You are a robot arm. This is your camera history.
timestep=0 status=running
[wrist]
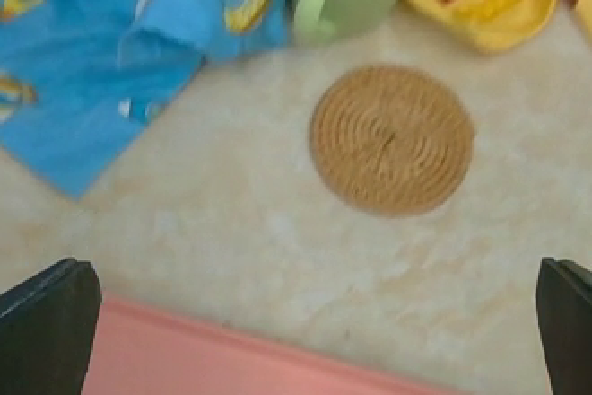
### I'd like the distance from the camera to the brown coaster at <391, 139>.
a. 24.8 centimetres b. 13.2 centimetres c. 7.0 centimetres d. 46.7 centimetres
d. 46.7 centimetres

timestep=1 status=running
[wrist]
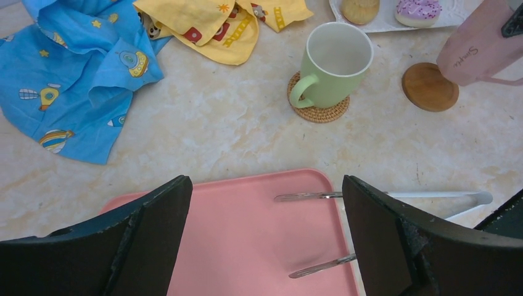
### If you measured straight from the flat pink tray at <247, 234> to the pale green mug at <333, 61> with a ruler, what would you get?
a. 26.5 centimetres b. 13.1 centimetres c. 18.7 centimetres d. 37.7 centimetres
a. 26.5 centimetres

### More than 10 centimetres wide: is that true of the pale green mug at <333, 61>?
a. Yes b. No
b. No

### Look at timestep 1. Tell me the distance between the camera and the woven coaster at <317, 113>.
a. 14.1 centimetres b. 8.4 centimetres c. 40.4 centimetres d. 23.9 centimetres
c. 40.4 centimetres

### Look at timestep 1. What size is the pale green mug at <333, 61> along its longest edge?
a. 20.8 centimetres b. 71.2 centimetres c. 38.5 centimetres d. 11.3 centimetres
d. 11.3 centimetres

